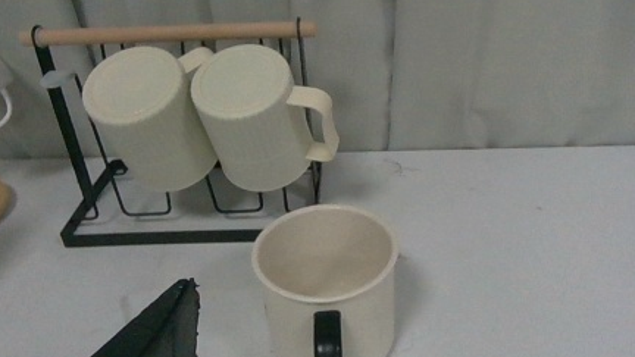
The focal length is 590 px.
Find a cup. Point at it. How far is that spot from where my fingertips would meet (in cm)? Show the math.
Where the fingertips would meet: at (411, 282), depth ≈ 10.0 cm
Cup: at (327, 257), depth ≈ 43.9 cm
Ahead = object depth - fingertip depth = 43.9 - 10.0 = 33.9 cm
Right of the fingertips ≈ -3.6 cm
Down from the fingertips ≈ 5.7 cm
Total distance = √(ahead² + right² + down²) = √(33.9² + (-3.6)² + 5.7²) = 34.6 cm
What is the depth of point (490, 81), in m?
0.583
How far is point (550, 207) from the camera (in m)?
0.550
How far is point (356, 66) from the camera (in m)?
0.572
